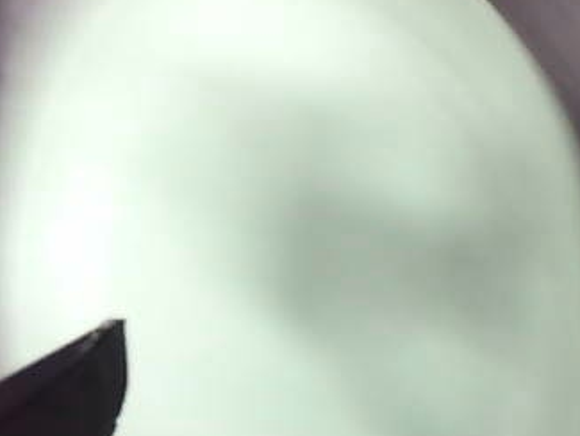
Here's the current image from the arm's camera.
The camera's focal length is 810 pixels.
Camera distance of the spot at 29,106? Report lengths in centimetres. 30.6 centimetres
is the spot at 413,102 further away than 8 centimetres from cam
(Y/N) Y
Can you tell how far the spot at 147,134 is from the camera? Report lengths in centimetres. 26.5 centimetres
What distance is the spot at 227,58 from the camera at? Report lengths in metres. 0.238 metres
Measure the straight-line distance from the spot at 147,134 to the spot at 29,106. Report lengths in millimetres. 65 millimetres
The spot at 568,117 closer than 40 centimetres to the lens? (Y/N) Y
